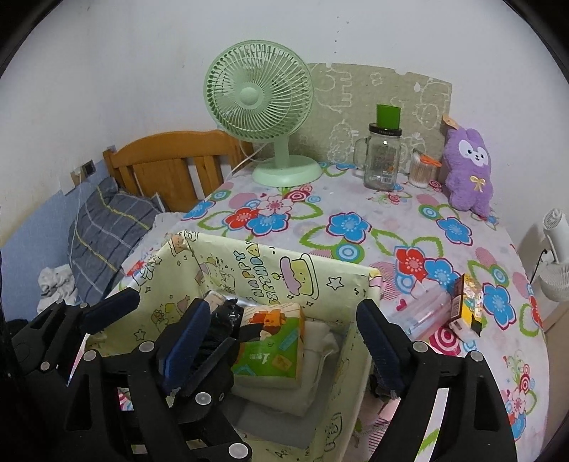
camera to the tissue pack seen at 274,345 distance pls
Depth: 15.4 cm.
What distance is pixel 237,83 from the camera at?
Maybe 30.5 cm.
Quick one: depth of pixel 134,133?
The camera is 73.9 cm from pixel 134,133.
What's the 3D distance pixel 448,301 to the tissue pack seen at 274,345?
20.4 cm or so.
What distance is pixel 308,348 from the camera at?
Its depth is about 17.1 cm.
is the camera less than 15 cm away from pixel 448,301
No.
